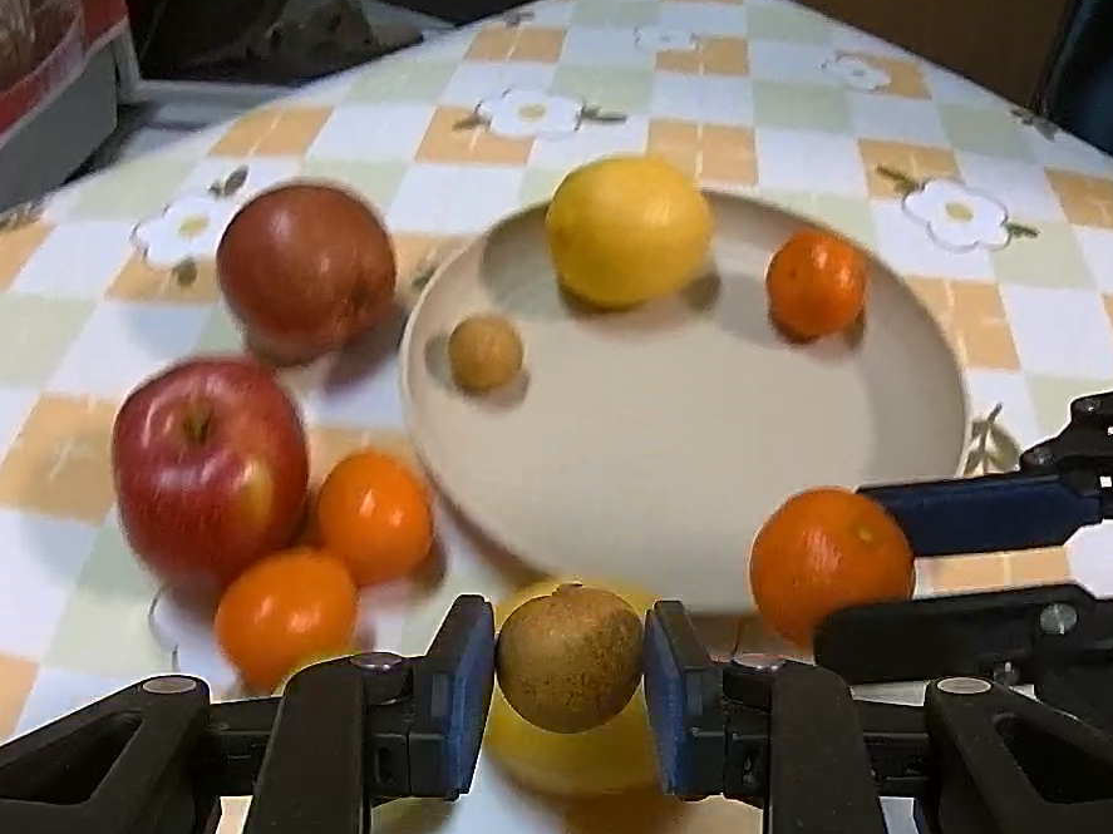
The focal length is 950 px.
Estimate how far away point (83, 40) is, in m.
1.08
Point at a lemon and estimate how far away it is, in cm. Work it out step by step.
Location: (628, 230)
Opposite edges: (548, 253), (711, 209)
Size in pixels = √((711 - 548)² + (253 - 209)²) = 169 px
True size ≈ 6.3 cm
Depth = focal length · true size / size in pixels = 950 · 6.3 / 169 = 35.4 cm
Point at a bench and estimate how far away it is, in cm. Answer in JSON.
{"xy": [1058, 305], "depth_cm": 38.0}
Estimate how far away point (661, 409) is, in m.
0.33
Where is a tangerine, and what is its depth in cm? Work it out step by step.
Location: (816, 286)
Opposite edges: (807, 344), (824, 231)
Size in pixels = √((824 - 807)² + (344 - 231)²) = 114 px
True size ≈ 4.3 cm
Depth = focal length · true size / size in pixels = 950 · 4.3 / 114 = 35.8 cm
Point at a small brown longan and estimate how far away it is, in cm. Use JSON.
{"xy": [571, 659], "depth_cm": 15.8}
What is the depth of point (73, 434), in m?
0.31
